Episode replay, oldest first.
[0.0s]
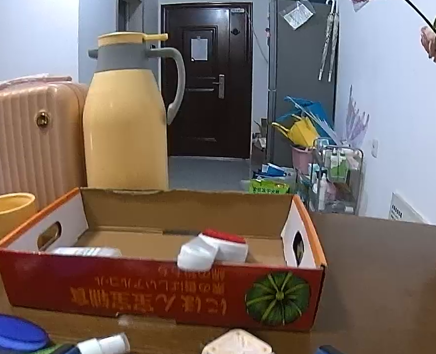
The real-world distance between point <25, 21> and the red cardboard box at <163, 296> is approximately 3.1 m.
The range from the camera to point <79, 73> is 2.7 m.
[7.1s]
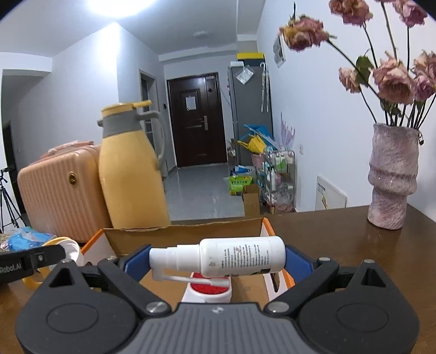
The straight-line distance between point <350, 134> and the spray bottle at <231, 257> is 1.0 m.
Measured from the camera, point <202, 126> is 4.5 m away.
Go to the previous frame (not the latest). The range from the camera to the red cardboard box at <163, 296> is 0.3 m.
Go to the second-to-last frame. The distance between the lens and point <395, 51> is 1.5 m.
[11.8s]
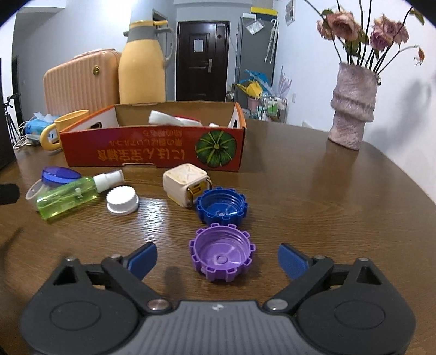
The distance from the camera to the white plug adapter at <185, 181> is 0.2 m.
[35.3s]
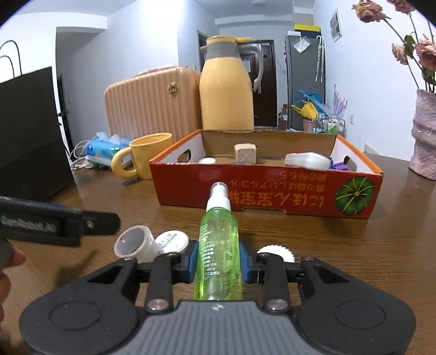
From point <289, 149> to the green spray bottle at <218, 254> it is 0.4 m.
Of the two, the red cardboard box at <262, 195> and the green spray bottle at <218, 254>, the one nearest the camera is the green spray bottle.
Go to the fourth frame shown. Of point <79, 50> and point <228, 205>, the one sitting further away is point <79, 50>.
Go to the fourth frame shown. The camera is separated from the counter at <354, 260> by 0.2 m.
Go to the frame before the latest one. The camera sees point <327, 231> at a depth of 0.2 m.
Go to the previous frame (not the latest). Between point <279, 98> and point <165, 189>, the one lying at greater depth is point <279, 98>.
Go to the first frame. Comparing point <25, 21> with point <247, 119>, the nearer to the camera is point <25, 21>.
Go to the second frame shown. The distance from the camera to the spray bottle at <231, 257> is 0.1 m.
